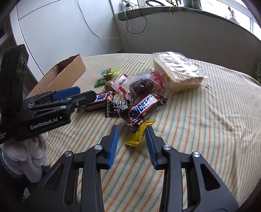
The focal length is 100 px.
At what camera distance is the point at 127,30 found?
591mm

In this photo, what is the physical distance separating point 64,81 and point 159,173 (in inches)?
12.02

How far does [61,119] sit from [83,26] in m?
0.568

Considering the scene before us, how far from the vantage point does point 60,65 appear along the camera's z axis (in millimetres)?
339

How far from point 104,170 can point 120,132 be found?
0.064 metres

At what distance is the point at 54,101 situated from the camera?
0.100 metres

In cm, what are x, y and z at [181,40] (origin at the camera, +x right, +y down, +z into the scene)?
(31.5, -39.3, 48.7)

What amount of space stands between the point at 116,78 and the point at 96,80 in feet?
0.198

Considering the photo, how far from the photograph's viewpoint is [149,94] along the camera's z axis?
166 mm

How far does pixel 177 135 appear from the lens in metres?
0.125

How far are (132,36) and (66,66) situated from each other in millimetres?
575

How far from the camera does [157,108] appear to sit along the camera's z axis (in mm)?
158

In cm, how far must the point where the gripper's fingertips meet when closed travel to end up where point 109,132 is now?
4.2

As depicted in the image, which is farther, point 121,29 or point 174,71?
point 121,29

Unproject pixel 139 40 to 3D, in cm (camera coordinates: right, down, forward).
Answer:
(6.2, -45.0, 62.2)

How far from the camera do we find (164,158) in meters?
0.068

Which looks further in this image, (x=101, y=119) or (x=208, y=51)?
(x=208, y=51)

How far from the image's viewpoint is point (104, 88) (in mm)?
229

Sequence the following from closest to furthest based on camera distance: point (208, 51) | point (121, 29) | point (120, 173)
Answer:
1. point (120, 173)
2. point (208, 51)
3. point (121, 29)

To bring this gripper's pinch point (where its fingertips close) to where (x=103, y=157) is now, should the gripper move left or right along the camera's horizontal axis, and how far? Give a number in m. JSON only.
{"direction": "left", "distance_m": 0.022}

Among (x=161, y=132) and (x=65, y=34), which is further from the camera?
(x=65, y=34)

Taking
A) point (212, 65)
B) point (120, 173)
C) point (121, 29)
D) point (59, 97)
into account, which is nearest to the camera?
point (120, 173)

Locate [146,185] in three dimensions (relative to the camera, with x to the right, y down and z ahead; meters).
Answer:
(0.018, 0.100, 0.091)

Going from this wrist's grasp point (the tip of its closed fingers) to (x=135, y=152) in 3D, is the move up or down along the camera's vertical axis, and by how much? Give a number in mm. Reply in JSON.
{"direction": "down", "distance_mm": 30}

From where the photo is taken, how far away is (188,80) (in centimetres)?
15.2

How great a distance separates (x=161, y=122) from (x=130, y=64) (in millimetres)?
199

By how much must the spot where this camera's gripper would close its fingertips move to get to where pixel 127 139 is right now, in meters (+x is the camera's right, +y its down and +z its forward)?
(-0.006, 0.016, 0.008)
